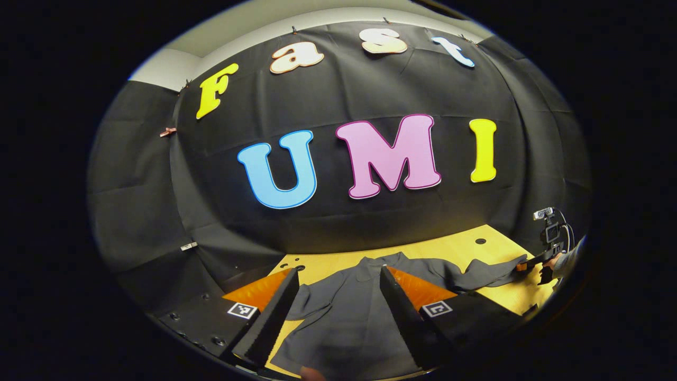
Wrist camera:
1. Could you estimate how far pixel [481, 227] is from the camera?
around 23.3 inches
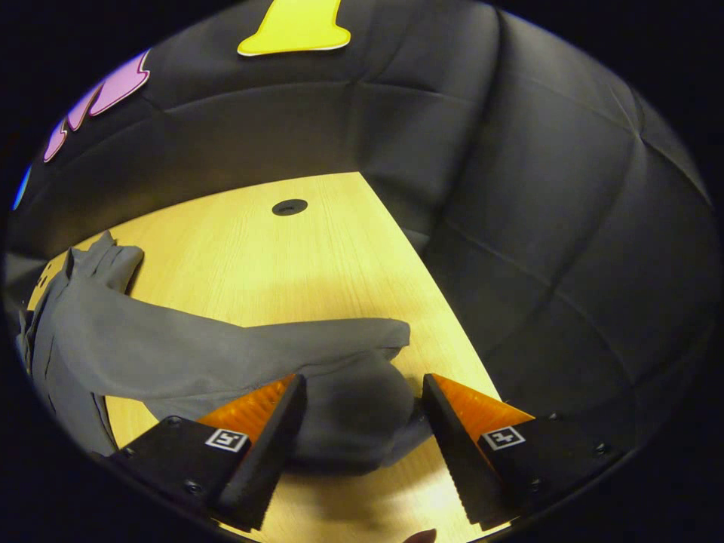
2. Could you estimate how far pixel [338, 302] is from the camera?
around 7.9 inches
